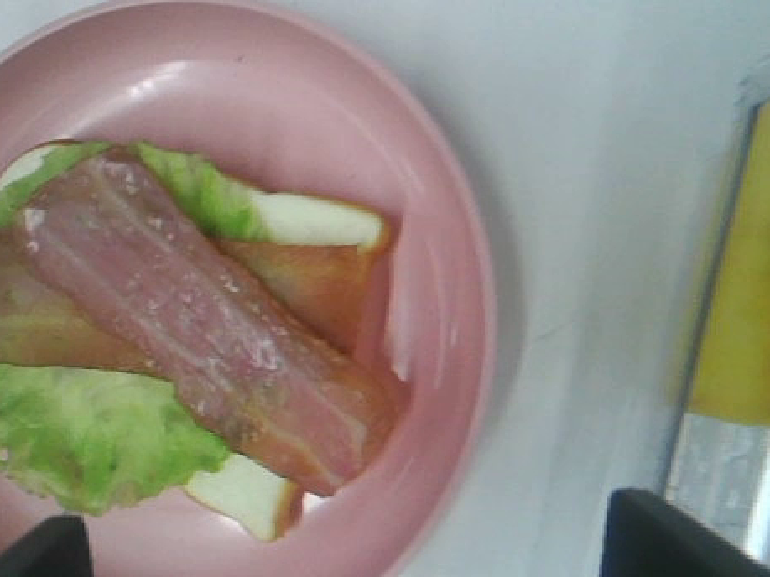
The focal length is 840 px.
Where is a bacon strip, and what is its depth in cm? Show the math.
Pixel: (104, 237)
Edges: (49, 183), (361, 471)
Apparent span = √((361 - 49)² + (471 - 183)²) = 425 px
Actual span ≈ 13.2 cm
Depth = focal length · actual span / apparent span = 840 · 13.2 / 425 = 26.1 cm
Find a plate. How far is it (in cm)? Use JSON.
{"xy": [239, 81], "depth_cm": 27.7}
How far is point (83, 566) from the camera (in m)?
0.116
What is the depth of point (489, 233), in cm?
27.6
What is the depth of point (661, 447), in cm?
26.7
